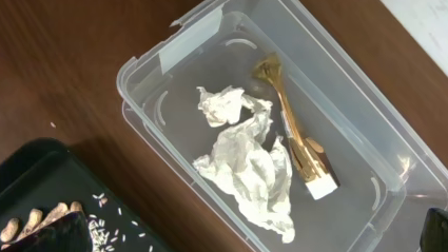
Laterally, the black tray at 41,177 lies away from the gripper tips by 21.5 centimetres left.
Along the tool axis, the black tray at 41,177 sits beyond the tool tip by 19.9 centimetres.
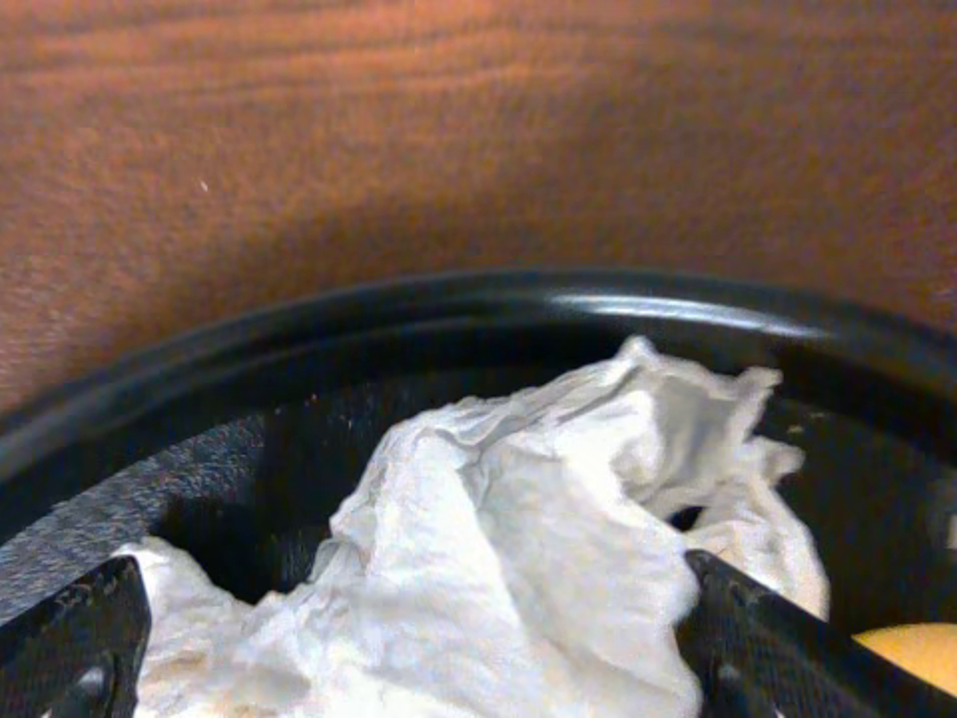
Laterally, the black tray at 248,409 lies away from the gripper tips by 3.1 centimetres left.
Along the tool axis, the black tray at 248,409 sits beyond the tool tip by 3.4 centimetres.
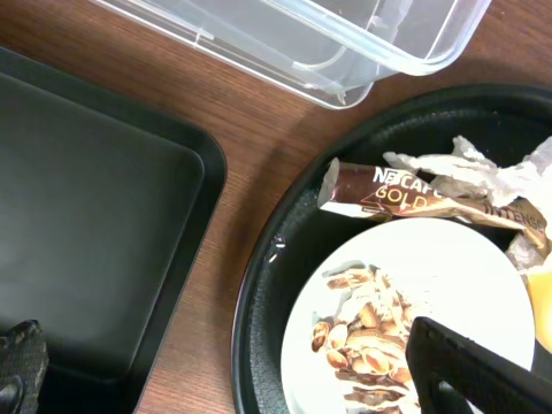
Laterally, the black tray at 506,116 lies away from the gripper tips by 20.8 centimetres right.
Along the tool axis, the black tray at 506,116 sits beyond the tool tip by 20.9 centimetres.
